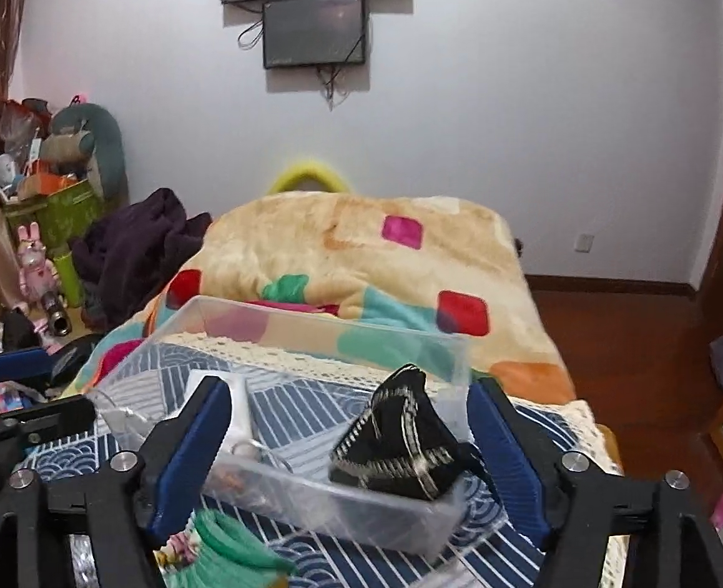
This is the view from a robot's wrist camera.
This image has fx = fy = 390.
closer one? the point at [443, 35] / the point at [460, 379]
Return JSON. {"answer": "point at [460, 379]"}
Locate the blue patterned cloth and estimate the distance from the camera (cm). Return JSON. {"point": [420, 579], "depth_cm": 19.1}
